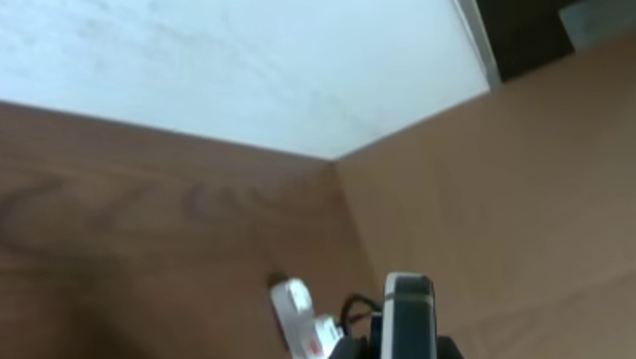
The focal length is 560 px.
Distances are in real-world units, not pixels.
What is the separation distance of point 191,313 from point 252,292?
0.13 m

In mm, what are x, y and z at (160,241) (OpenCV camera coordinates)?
(-155, 62, 595)

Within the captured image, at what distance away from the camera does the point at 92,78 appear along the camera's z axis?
49.9 centimetres

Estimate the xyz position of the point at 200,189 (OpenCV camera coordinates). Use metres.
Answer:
(-0.136, 0.012, 0.698)

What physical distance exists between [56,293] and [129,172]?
0.539ft

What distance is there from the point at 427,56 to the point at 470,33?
0.06 meters

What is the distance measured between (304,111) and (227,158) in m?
0.12

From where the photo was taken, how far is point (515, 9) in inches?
39.62

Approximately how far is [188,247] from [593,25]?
0.87 m

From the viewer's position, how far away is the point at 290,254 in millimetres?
845

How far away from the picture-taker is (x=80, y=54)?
0.45 m

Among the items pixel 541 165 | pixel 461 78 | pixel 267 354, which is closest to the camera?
pixel 267 354

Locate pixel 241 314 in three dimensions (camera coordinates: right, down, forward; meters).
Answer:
(-0.085, 0.156, 0.672)

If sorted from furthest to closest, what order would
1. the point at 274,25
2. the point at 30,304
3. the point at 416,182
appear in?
the point at 416,182 > the point at 274,25 > the point at 30,304

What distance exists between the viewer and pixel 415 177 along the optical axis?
1108 mm

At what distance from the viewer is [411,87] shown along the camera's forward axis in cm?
84.1

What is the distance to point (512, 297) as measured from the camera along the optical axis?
3.358 ft

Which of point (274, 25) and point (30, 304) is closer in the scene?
point (30, 304)

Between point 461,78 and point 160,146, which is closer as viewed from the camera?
point 160,146

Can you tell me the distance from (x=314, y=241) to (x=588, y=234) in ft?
1.62

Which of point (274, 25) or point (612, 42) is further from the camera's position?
point (612, 42)

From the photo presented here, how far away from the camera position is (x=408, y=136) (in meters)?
1.11

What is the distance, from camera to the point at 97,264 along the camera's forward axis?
0.51 meters
